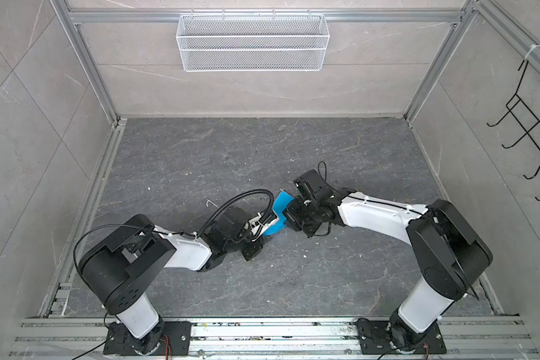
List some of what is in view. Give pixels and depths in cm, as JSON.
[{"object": "aluminium front rail", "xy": [209, 339], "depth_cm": 76.3}]
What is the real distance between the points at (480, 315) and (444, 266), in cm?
51.2
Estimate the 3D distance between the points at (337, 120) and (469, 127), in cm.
42.9
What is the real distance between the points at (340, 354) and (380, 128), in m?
0.79
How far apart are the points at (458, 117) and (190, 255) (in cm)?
94.4
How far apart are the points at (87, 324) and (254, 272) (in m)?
0.44
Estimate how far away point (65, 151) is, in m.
0.96
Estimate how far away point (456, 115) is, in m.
1.02
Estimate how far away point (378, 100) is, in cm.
122.7
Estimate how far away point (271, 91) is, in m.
1.19
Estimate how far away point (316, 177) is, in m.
0.75
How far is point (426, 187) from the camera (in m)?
1.03
